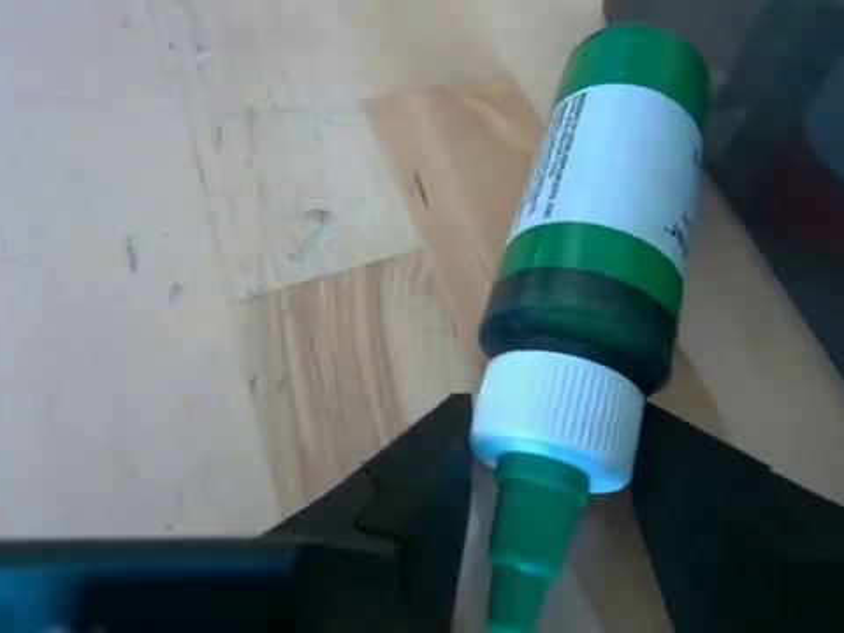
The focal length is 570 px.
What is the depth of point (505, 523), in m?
0.084
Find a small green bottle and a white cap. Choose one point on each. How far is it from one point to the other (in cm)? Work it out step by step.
Small green bottle: pixel (581, 322), depth ~ 8.9 cm
White cap: pixel (560, 407), depth ~ 8.5 cm
Offset across the image ~ 1.3 cm
Depth offset = 8.9 - 8.5 = 0.4 cm
Total distance = sqrt(offset across the image**2 + depth offset**2) = sqrt(1.3**2 + 0.4**2) = 1.4 cm
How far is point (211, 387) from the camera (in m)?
0.109
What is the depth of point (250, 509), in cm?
10.0
